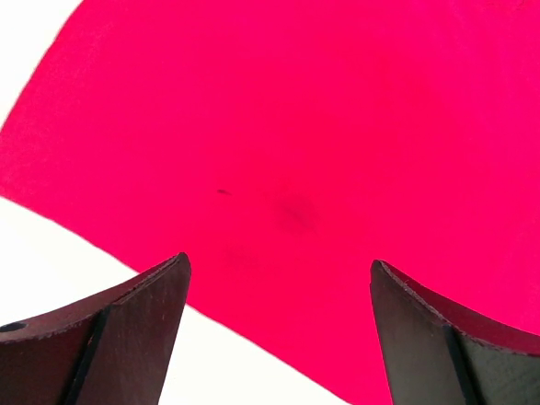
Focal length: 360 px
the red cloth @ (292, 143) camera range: 12 in
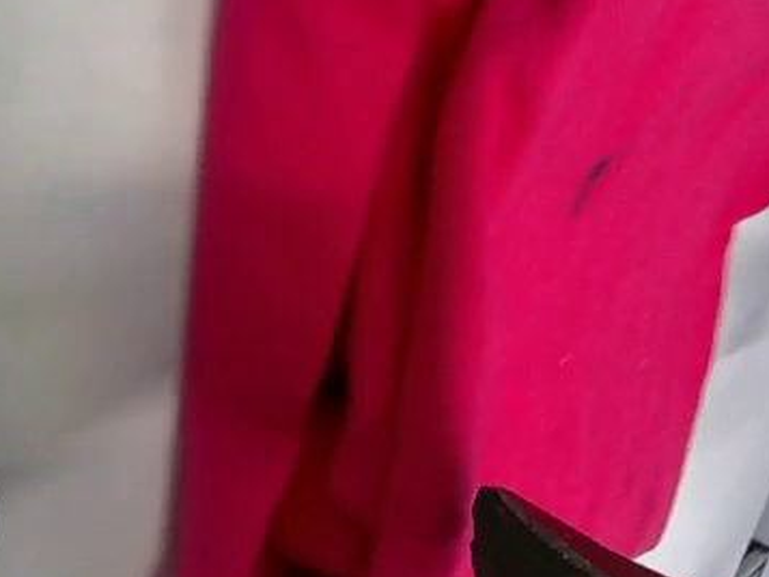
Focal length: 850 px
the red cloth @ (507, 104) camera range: 6 in
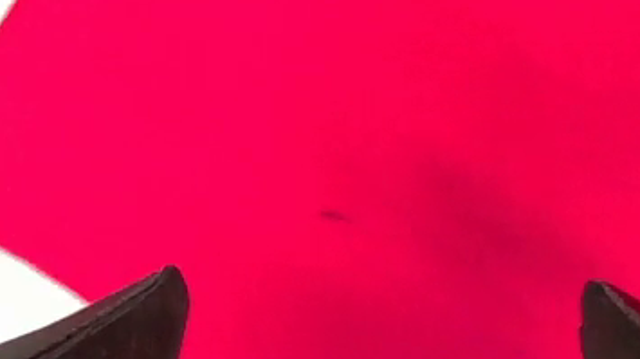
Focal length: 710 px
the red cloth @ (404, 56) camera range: 12 in
